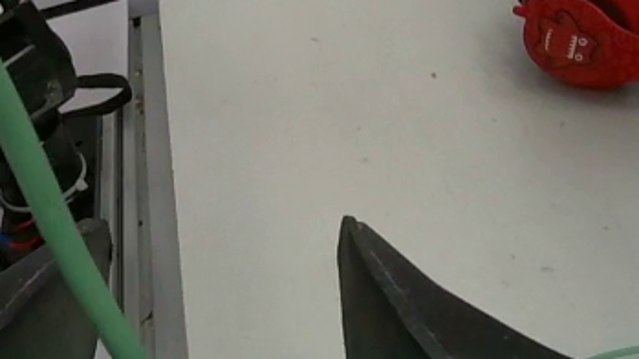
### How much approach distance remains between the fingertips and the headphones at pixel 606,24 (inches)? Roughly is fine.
10 in

